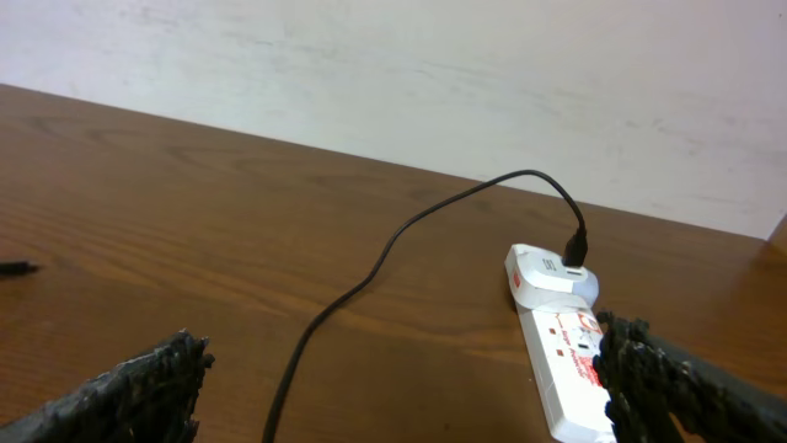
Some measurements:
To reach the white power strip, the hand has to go right.
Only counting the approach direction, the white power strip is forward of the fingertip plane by 20.3 centimeters.
